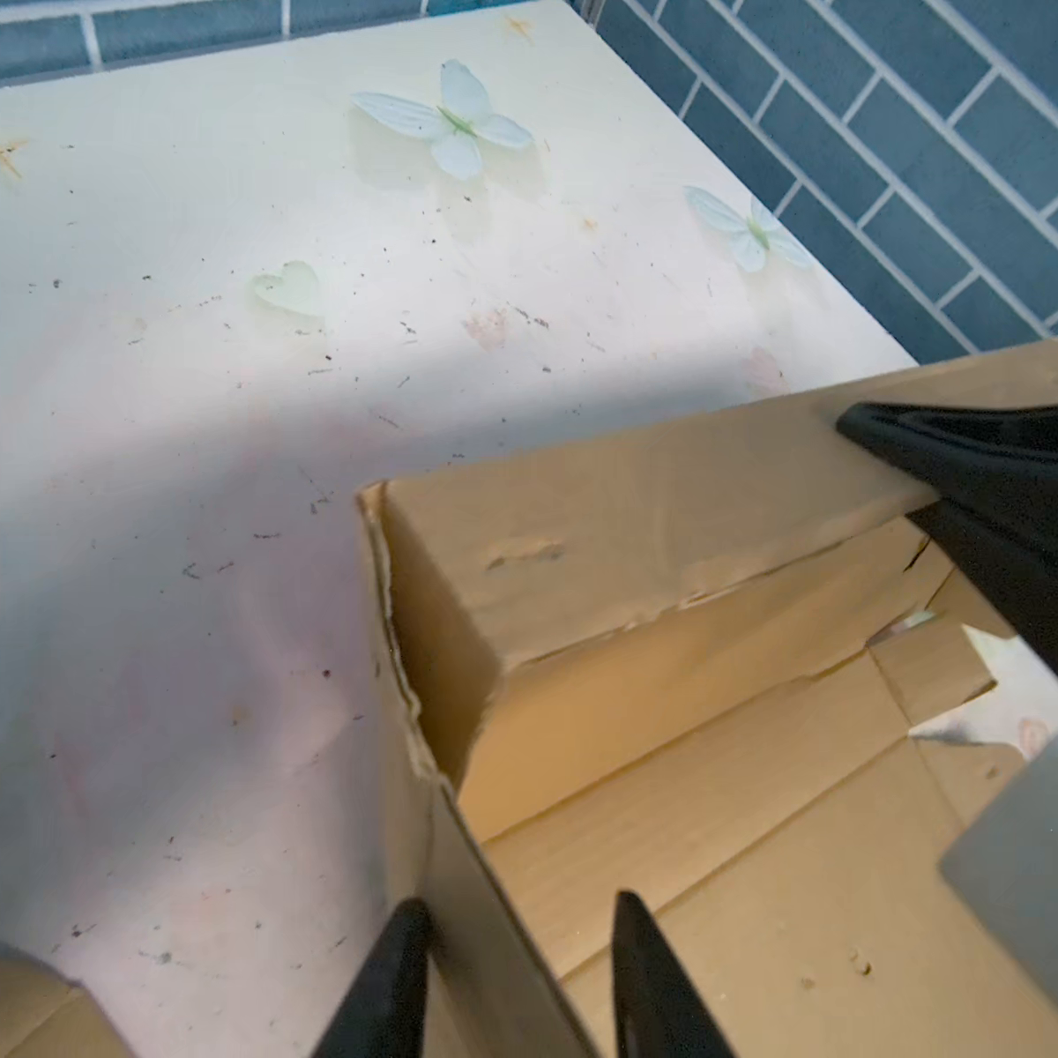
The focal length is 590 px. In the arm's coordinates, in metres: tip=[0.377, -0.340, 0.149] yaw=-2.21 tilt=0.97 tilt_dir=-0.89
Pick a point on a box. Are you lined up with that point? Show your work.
Box: at (751, 751)
Where the gripper would land if it went straight down: (376, 909)
Gap right in the image ~ 0.165 m
Gap up in the image ~ 0.058 m
Image right, in the arm's axes = (cos(yaw), sin(yaw)) = (cos(-2.21), sin(-2.21)) = (-0.597, -0.803)
Image up, in the arm's axes = (-sin(yaw), cos(yaw)) = (0.803, -0.597)
Move = gap right * image right + gap up * image up = 0.165 * (-0.597, -0.803) + 0.058 * (0.803, -0.597) = (-0.052, -0.167) m
New position = tip + move = (0.377, -0.340) + (-0.052, -0.167) = (0.325, -0.507) m
Distance to move = sqrt((-0.052)**2 + (-0.167)**2) = 0.175 m
Lined up (within 0.02 m)? 0.175 >= 0.02, so no
